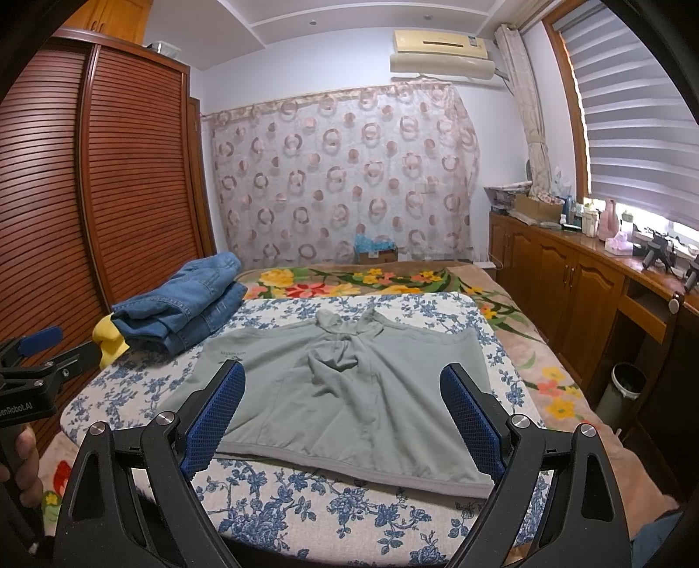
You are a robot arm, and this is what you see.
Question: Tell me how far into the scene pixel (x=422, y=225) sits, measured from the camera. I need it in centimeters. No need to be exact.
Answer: 213 cm

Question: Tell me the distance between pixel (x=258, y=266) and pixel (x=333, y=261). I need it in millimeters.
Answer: 708 mm

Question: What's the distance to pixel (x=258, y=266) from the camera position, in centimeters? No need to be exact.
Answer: 244 cm

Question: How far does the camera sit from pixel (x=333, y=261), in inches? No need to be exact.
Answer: 92 in

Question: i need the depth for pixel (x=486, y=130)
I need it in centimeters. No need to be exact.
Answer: 175 cm

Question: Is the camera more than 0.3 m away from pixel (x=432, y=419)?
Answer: no

